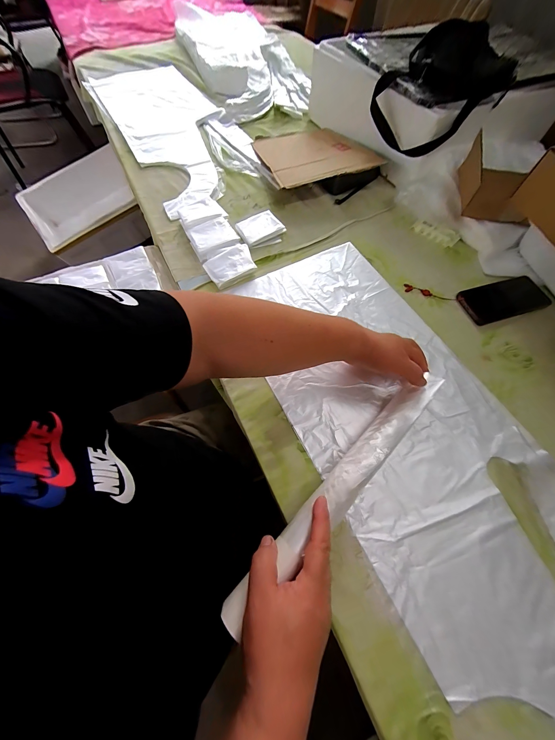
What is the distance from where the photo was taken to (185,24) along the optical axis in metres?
1.006

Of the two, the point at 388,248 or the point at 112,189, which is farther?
the point at 112,189

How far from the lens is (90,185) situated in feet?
4.334

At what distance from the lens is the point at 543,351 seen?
0.457 metres

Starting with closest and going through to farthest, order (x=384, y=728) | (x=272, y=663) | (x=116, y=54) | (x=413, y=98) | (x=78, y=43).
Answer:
(x=272, y=663) < (x=384, y=728) < (x=413, y=98) < (x=116, y=54) < (x=78, y=43)

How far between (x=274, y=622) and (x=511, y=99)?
3.146 ft

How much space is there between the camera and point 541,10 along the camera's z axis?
1.061 metres

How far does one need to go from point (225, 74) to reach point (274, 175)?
0.614m

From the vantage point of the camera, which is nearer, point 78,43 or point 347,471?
point 347,471

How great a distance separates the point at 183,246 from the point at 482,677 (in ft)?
2.597

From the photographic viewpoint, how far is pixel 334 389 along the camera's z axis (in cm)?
42.8

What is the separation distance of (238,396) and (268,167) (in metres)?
0.592

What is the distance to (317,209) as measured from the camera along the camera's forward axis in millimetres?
626

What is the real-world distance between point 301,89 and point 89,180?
3.621 feet

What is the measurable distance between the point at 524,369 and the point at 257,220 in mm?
575

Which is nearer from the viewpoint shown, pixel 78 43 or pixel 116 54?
pixel 116 54

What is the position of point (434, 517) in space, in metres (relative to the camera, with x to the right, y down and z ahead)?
(0.205, 0.193, 0.344)

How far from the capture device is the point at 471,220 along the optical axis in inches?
21.85

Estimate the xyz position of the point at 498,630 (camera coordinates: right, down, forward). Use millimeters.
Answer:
(248, 292, 295)

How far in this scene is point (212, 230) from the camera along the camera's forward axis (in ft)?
1.833

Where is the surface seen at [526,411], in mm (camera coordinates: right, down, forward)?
(384, 63, 406)

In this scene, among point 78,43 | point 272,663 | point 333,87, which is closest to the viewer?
point 272,663

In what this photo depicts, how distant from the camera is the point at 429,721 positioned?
262mm
